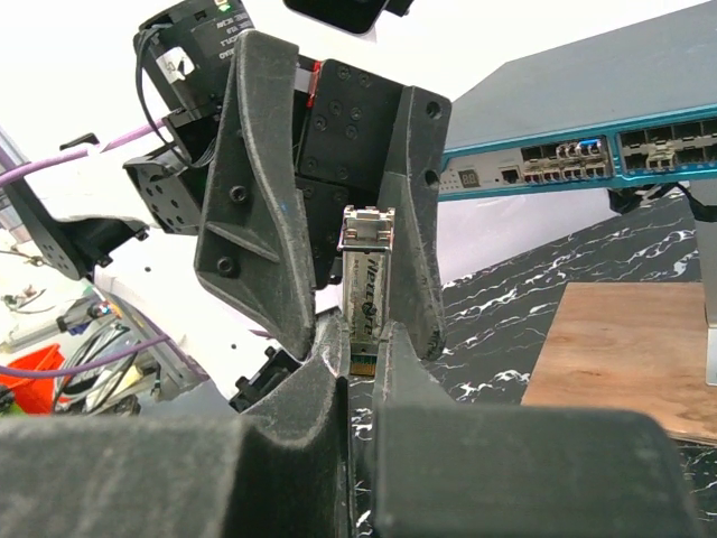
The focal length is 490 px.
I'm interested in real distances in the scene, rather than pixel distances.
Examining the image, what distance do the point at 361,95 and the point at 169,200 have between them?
0.548 ft

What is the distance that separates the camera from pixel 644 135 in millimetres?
271

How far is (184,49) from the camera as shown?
248 millimetres

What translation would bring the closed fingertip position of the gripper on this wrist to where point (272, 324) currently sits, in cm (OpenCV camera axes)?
(-3.3, 0.0, 2.0)

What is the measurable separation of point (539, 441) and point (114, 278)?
540 mm

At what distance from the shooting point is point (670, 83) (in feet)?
0.958

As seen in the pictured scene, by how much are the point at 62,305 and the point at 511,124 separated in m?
1.325

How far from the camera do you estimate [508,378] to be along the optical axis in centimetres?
57.0

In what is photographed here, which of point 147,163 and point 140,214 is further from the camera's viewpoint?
point 140,214

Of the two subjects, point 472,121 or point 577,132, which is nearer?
point 577,132

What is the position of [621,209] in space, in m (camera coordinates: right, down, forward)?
(0.231, -0.053, 0.408)

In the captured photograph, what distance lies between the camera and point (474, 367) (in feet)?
1.998

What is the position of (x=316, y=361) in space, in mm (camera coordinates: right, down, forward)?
(-9, 20, 107)

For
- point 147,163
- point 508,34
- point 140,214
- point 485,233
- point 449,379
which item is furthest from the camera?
point 485,233

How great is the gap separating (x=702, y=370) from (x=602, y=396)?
0.325 ft

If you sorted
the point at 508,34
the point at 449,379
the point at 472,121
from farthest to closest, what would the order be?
1. the point at 508,34
2. the point at 449,379
3. the point at 472,121

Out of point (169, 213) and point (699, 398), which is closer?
point (169, 213)

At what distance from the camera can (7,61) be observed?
70.0 cm

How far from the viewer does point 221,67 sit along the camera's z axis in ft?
0.826

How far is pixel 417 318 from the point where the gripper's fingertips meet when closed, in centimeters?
3.2

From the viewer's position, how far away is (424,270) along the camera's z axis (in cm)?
18.2

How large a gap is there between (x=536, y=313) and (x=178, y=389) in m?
0.620

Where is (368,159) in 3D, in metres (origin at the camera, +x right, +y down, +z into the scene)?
(0.005, -0.049, 0.221)

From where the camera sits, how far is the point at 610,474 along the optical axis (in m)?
0.029

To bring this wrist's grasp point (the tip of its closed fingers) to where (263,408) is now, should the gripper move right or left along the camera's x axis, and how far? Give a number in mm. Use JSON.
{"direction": "left", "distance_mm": 20}

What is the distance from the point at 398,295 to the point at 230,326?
1.247 feet

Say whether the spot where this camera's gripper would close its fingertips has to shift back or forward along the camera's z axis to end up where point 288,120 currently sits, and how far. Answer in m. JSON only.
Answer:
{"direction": "forward", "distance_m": 0.037}
